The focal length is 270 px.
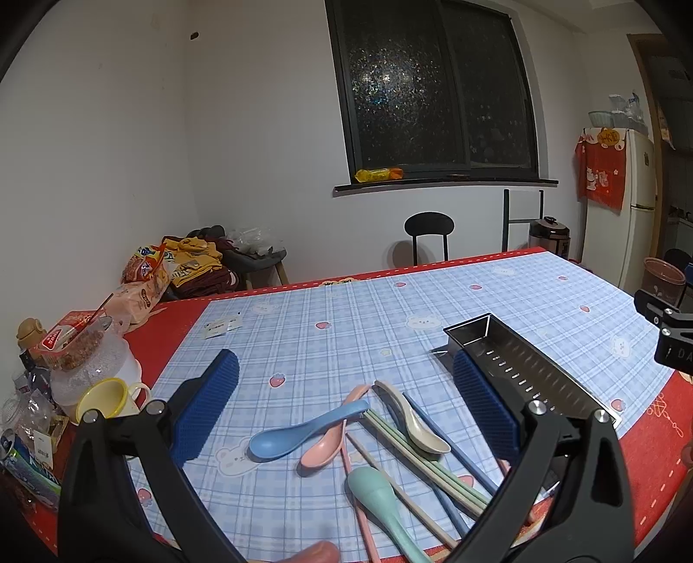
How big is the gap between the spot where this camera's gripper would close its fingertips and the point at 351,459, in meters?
0.195

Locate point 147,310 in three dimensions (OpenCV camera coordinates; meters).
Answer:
(-0.584, 0.094, 0.618)

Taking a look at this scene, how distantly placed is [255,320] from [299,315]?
100mm

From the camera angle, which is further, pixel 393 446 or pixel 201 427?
pixel 393 446

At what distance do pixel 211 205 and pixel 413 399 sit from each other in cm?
135.3

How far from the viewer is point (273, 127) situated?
116.5 cm

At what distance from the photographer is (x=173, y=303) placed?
2.229ft

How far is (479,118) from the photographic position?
1.329 meters

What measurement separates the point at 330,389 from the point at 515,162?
1.896 meters

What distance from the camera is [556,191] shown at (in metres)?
1.406

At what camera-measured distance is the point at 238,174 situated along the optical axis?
122.5 centimetres

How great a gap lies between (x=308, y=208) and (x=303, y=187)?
11.4 cm

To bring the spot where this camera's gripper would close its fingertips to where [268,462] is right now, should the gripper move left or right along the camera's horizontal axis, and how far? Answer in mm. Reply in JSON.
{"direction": "left", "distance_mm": 88}

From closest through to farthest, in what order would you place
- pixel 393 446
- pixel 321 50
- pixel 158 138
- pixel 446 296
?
1. pixel 393 446
2. pixel 446 296
3. pixel 158 138
4. pixel 321 50

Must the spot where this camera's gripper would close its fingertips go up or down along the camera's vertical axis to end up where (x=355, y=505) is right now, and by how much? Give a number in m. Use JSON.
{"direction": "down", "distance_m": 0.183}

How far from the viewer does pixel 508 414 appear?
0.061 m

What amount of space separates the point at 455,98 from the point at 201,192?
1581 millimetres

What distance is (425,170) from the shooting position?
140.6 cm

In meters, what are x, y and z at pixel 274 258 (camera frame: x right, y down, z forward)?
(-0.323, -0.088, 1.162)

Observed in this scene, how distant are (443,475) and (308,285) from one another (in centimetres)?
56.3

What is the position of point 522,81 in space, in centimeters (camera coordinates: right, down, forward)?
(127.1, -142.4, 120.4)

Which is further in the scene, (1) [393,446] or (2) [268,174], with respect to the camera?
(2) [268,174]

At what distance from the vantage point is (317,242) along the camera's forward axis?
4.588ft

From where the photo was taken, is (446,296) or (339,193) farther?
(339,193)

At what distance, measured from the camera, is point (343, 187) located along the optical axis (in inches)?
50.99

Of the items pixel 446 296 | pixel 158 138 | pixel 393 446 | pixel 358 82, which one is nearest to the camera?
pixel 393 446

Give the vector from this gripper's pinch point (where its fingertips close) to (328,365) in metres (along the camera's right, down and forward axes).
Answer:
(-0.027, 0.100, 0.267)
